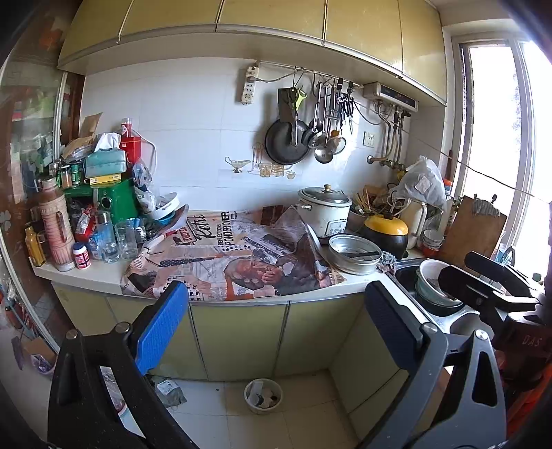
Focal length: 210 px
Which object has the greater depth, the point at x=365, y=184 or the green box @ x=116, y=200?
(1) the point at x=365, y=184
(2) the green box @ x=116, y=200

1

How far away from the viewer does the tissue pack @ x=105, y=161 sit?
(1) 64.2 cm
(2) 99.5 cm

1

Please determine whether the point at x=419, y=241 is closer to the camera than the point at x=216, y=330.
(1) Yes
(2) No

2

